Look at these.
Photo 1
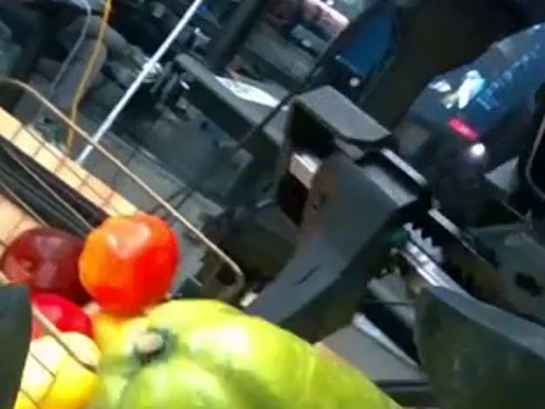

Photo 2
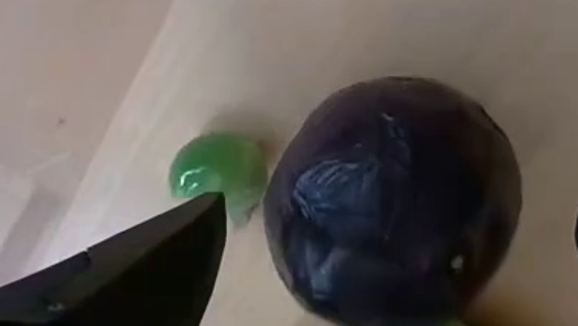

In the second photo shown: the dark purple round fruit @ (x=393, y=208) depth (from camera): 10 centimetres
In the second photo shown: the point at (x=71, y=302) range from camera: 7 centimetres
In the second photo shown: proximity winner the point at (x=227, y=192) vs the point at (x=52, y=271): the point at (x=52, y=271)
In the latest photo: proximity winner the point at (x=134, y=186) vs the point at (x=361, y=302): the point at (x=361, y=302)
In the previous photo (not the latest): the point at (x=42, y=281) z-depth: 40 centimetres
